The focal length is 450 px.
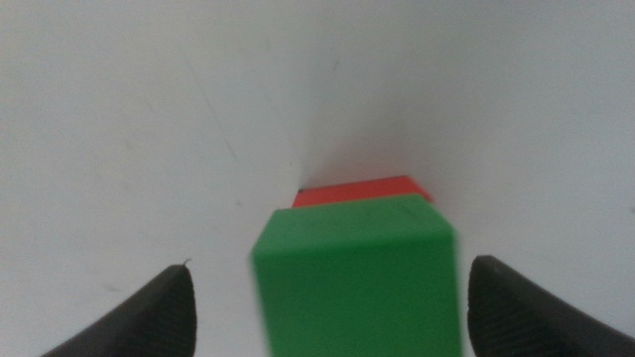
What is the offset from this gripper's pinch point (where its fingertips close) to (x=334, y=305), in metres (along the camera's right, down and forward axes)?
(0.000, 0.005, 0.001)

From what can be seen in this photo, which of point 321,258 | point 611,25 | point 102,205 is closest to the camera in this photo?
point 321,258

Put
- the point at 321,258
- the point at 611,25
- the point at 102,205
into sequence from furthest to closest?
the point at 102,205, the point at 611,25, the point at 321,258

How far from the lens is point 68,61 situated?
0.196 m

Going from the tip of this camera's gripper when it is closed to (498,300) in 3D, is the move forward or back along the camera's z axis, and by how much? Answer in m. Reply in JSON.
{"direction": "back", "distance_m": 0.018}

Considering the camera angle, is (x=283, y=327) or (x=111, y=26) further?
(x=111, y=26)

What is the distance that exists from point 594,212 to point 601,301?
0.142 feet

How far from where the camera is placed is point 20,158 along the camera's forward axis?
20.5 centimetres

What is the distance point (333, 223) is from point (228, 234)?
0.274 feet

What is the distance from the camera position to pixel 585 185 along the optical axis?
199 mm

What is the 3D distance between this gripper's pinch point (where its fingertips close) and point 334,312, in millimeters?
7

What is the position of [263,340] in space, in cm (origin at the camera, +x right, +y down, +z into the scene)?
(-2.8, 7.7, 21.7)

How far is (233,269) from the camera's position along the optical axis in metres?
0.212

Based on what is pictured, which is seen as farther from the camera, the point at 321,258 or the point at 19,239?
the point at 19,239

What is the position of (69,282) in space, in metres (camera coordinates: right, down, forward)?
(-0.120, 0.048, 0.215)

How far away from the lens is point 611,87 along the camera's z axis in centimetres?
19.1

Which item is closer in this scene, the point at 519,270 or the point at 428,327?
the point at 428,327

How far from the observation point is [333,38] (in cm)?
19.1

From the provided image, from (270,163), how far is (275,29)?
0.058 m

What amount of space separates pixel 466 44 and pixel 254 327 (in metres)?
0.162

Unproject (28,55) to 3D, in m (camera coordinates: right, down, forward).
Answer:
(-0.128, -0.055, 0.196)

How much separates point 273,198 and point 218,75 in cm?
5.9

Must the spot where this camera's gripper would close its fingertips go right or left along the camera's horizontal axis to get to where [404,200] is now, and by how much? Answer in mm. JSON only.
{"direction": "right", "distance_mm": 26}

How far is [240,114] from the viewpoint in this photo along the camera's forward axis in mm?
199

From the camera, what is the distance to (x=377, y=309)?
0.391 feet

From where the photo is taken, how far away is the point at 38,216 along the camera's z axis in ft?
0.688

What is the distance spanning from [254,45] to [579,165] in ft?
0.494
